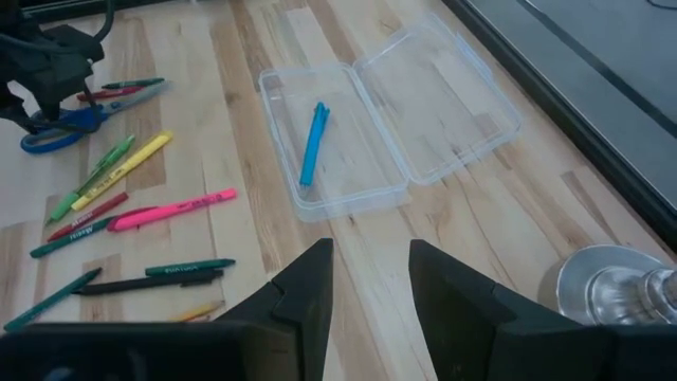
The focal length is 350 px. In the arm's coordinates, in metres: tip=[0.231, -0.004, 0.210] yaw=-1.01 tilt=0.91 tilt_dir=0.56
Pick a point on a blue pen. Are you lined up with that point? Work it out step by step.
Blue pen: at (318, 126)
Where the gripper would land if it went straight down: (350, 351)
Gap right in the picture ≈ -0.036 m
Gap up in the picture ≈ 0.256 m
Picture right, in the arm's axes = (cos(yaw), sin(yaw)) = (cos(-1.01), sin(-1.01)) = (0.532, -0.847)
Picture up, in the arm's axes = (-sin(yaw), cos(yaw)) = (0.847, 0.532)
Move = gap right × picture right + gap up × picture up = -0.036 × (0.532, -0.847) + 0.256 × (0.847, 0.532) = (0.198, 0.167) m
Target = tip + move = (0.231, -0.004) + (0.198, 0.167) = (0.429, 0.163) m
Length of the move = √(0.198² + 0.167²) = 0.259 m
Lined up (within 0.02 m)? 0.259 ≥ 0.02, so no
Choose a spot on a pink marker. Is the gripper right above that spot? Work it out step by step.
Pink marker: at (142, 216)
Where the gripper would land if it went straight down: (350, 351)
Gap right in the picture ≈ -0.224 m
Gap up in the picture ≈ 0.132 m
Picture right, in the arm's axes = (cos(yaw), sin(yaw)) = (cos(-1.01), sin(-1.01)) = (0.532, -0.847)
Picture up, in the arm's axes = (-sin(yaw), cos(yaw)) = (0.847, 0.532)
Move = gap right × picture right + gap up × picture up = -0.224 × (0.532, -0.847) + 0.132 × (0.847, 0.532) = (-0.007, 0.260) m
Target = tip + move = (0.231, -0.004) + (-0.007, 0.260) = (0.224, 0.256) m
Length of the move = √((-0.007)² + 0.260²) = 0.260 m
Lined up (within 0.02 m)? 0.260 ≥ 0.02, so no
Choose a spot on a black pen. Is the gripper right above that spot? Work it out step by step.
Black pen: at (201, 276)
Where the gripper would land if it went straight down: (350, 351)
Gap right in the picture ≈ -0.146 m
Gap up in the picture ≈ 0.067 m
Picture right, in the arm's axes = (cos(yaw), sin(yaw)) = (cos(-1.01), sin(-1.01)) = (0.532, -0.847)
Picture up, in the arm's axes = (-sin(yaw), cos(yaw)) = (0.847, 0.532)
Move = gap right × picture right + gap up × picture up = -0.146 × (0.532, -0.847) + 0.067 × (0.847, 0.532) = (-0.021, 0.159) m
Target = tip + move = (0.231, -0.004) + (-0.021, 0.159) = (0.210, 0.155) m
Length of the move = √((-0.021)² + 0.159²) = 0.160 m
Lined up (within 0.02 m)? 0.160 ≥ 0.02, so no
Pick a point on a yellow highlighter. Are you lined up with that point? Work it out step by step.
Yellow highlighter: at (161, 139)
Where the gripper would land if it went straight down: (350, 351)
Gap right in the picture ≈ -0.234 m
Gap up in the picture ≈ 0.242 m
Picture right, in the arm's axes = (cos(yaw), sin(yaw)) = (cos(-1.01), sin(-1.01)) = (0.532, -0.847)
Picture up, in the arm's axes = (-sin(yaw), cos(yaw)) = (0.847, 0.532)
Move = gap right × picture right + gap up × picture up = -0.234 × (0.532, -0.847) + 0.242 × (0.847, 0.532) = (0.080, 0.327) m
Target = tip + move = (0.231, -0.004) + (0.080, 0.327) = (0.311, 0.323) m
Length of the move = √(0.080² + 0.327²) = 0.337 m
Lined up (within 0.02 m)? 0.337 ≥ 0.02, so no
